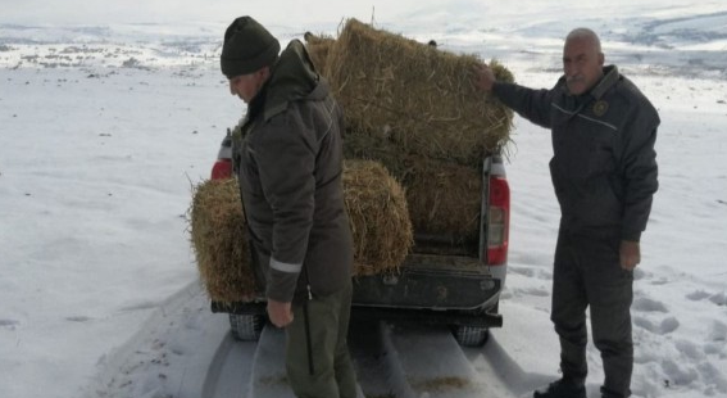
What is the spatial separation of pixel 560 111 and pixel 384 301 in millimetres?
1524

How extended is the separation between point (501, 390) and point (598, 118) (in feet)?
6.03

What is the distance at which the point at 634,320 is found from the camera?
4.93 meters

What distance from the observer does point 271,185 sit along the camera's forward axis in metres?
2.42

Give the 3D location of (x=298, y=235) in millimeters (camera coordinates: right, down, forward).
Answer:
(-269, 150, 2481)

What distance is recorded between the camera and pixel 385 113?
13.9 feet

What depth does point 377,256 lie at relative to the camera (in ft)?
11.3

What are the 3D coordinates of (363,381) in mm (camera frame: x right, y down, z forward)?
(0, 1197, 3950)

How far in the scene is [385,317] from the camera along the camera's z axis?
3849 millimetres

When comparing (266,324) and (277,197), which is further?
(266,324)

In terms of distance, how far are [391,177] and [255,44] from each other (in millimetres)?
1633

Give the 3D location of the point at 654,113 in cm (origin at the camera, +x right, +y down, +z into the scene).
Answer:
(151, -44, 313)

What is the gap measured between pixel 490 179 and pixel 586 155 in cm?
86

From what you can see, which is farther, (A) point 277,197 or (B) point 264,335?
(B) point 264,335

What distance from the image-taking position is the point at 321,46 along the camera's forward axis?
5.01 m

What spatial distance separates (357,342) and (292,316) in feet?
6.10

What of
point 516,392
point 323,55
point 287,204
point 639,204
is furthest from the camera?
point 323,55

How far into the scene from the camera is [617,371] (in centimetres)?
344

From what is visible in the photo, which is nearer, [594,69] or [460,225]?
[594,69]

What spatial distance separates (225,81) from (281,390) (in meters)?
28.2

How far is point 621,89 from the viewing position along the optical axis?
318cm

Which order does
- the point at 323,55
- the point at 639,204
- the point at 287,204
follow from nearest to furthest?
the point at 287,204, the point at 639,204, the point at 323,55

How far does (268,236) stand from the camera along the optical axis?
2690 mm
